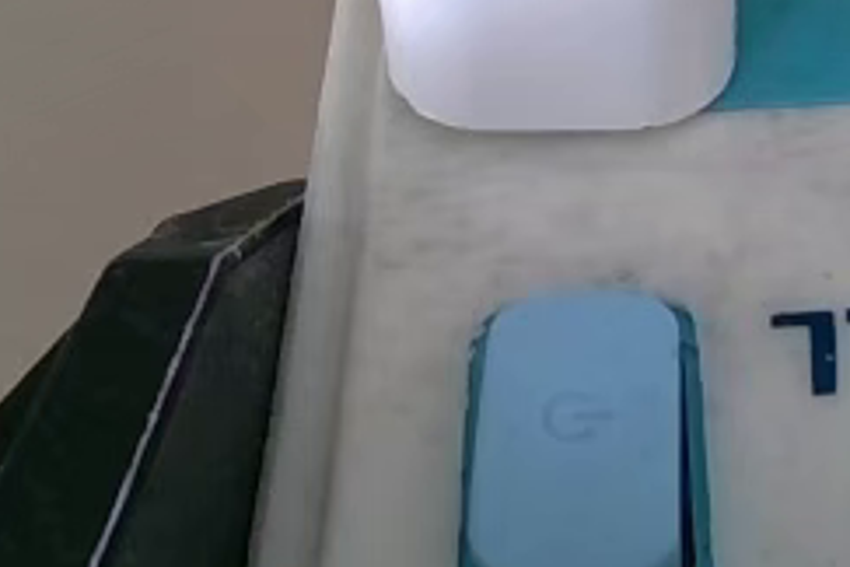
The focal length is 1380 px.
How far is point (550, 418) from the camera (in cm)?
7.5
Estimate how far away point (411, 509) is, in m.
0.07
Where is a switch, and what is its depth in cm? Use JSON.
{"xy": [575, 530], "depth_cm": 7.1}
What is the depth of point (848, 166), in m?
0.09
